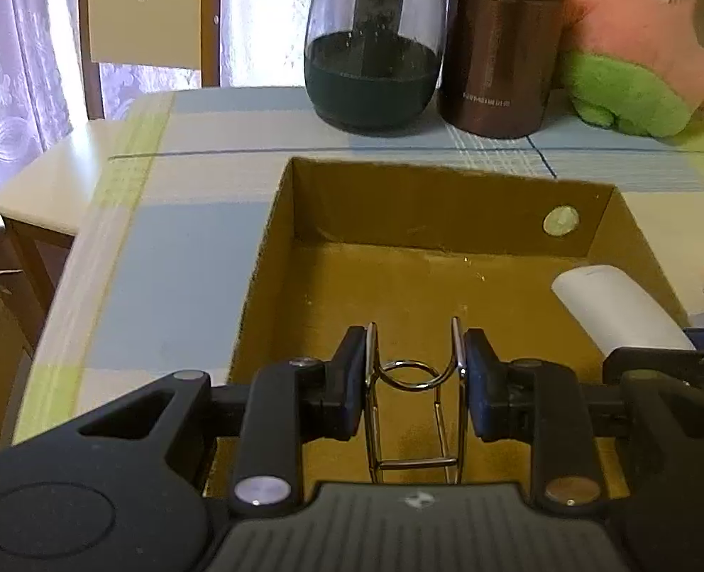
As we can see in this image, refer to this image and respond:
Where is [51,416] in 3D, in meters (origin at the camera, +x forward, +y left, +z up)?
(0.247, 0.163, -0.075)

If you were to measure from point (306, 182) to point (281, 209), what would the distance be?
3.7 centimetres

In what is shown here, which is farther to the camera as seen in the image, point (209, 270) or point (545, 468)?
point (209, 270)

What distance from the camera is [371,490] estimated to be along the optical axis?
6.5cm

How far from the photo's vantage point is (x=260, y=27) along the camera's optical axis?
1253mm

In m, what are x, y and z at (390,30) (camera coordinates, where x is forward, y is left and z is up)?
(0.409, -0.029, 0.214)

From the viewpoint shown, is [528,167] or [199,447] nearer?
[199,447]

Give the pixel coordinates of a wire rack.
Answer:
(414, 399)

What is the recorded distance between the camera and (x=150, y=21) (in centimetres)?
96.2

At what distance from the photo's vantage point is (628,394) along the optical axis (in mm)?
86

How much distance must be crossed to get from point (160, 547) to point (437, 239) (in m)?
0.31

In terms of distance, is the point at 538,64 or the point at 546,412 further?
the point at 538,64

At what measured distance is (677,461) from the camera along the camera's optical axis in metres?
0.06

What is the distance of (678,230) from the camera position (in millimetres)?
376

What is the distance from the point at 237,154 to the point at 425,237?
184 mm

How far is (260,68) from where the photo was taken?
4.384ft

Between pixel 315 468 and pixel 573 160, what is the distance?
362 mm

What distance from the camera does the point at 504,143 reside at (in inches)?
18.34
